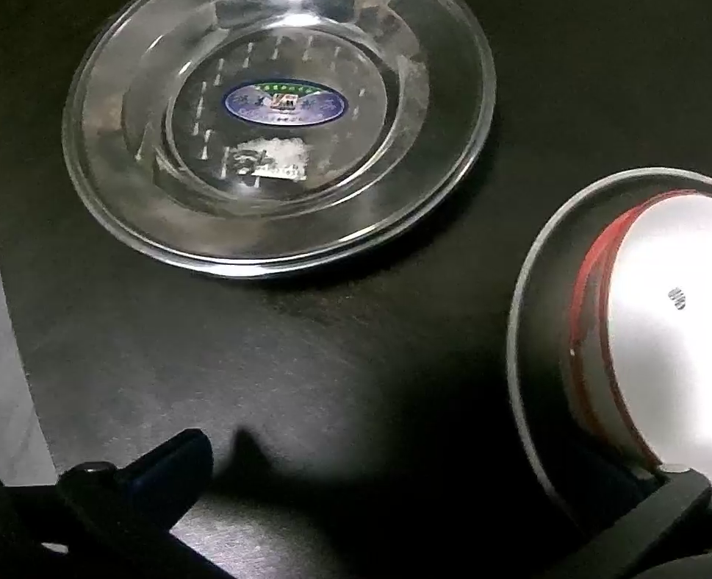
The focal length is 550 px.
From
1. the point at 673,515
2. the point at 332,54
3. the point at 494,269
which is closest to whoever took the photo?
the point at 673,515

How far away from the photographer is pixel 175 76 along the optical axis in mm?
213

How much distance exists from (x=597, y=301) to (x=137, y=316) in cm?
15.6

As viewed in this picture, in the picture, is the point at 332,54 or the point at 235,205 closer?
the point at 235,205

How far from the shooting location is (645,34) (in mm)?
242

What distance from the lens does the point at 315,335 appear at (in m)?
0.19

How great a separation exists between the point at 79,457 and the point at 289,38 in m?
0.19

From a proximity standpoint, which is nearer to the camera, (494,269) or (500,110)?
(494,269)

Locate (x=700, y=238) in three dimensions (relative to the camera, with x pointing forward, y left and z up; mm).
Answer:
(132, -96, 15)

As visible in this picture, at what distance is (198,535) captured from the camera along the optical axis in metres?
0.17

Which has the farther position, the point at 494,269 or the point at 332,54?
the point at 332,54

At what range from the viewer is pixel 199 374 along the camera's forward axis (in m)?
0.19

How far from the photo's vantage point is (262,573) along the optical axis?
165 mm

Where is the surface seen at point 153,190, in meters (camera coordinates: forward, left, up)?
(0.191, 0.075, 0.036)

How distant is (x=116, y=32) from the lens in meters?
0.20

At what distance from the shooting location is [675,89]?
0.756 feet

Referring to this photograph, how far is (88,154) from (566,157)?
7.48 inches

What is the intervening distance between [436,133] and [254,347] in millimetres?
101

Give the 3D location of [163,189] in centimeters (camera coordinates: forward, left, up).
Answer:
(19.5, 7.2, 3.7)

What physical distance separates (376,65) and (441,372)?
0.13 m

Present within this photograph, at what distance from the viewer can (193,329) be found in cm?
19.2

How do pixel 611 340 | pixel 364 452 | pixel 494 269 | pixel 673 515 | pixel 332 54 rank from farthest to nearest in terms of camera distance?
1. pixel 332 54
2. pixel 494 269
3. pixel 364 452
4. pixel 611 340
5. pixel 673 515

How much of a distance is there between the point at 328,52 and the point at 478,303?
0.403 ft
